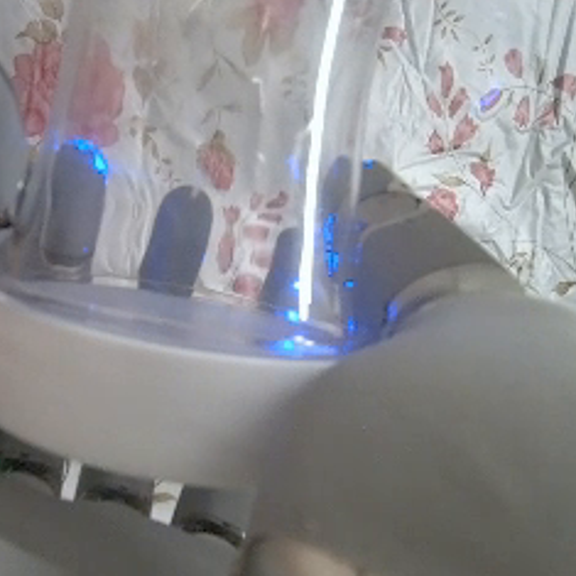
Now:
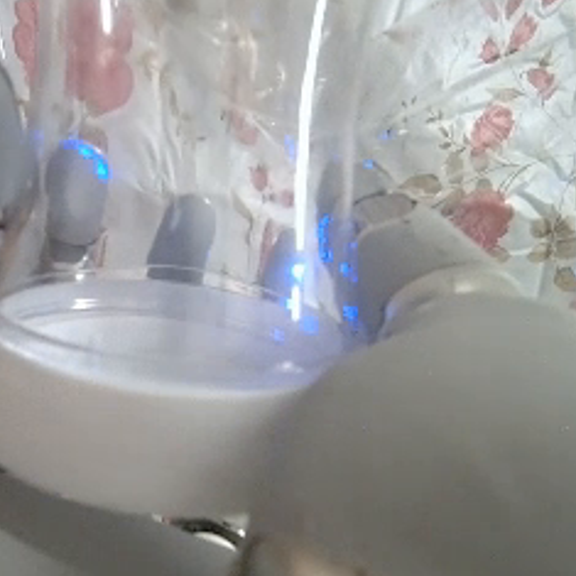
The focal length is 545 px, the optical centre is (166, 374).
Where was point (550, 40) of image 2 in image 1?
[489, 140]
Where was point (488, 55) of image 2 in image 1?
[434, 146]
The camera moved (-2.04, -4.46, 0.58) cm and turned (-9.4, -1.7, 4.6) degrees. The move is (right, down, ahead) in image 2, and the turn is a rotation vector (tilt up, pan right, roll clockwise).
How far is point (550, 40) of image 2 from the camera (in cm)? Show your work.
Match in image 1: (489, 140)
Lens distortion: small, but non-square pixels can throw off triangulation
Estimated depth ≈ 41.1 cm
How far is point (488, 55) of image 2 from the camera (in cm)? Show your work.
Match in image 1: (434, 146)
Lens distortion: small, but non-square pixels can throw off triangulation
Estimated depth ≈ 40.4 cm
